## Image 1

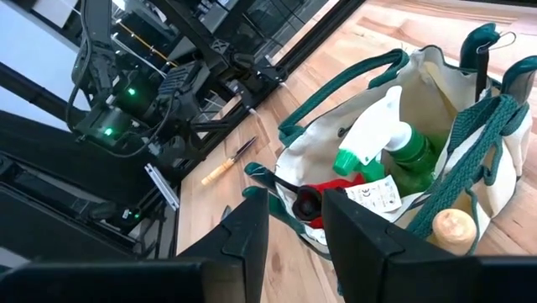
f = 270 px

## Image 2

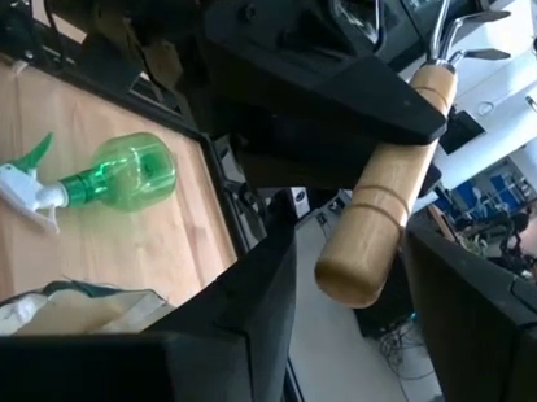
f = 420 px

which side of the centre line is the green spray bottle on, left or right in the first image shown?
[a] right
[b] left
[a] right

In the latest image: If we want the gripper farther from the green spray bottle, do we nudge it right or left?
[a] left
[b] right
[b] right

